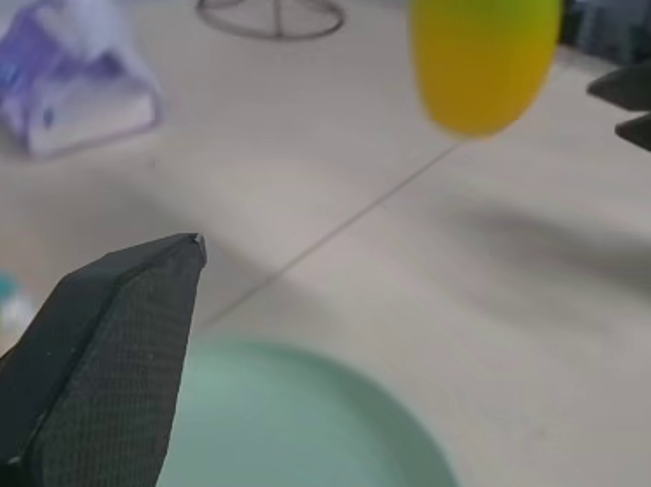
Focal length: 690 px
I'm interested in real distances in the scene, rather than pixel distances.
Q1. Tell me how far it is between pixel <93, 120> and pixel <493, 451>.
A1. 330 mm

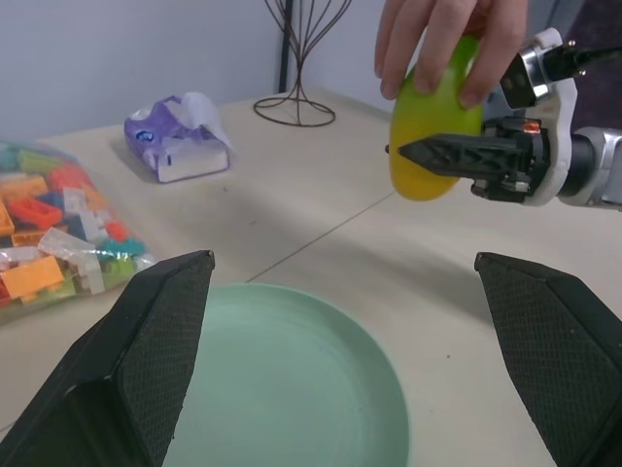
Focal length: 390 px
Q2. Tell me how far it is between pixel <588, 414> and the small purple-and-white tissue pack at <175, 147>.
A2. 430 mm

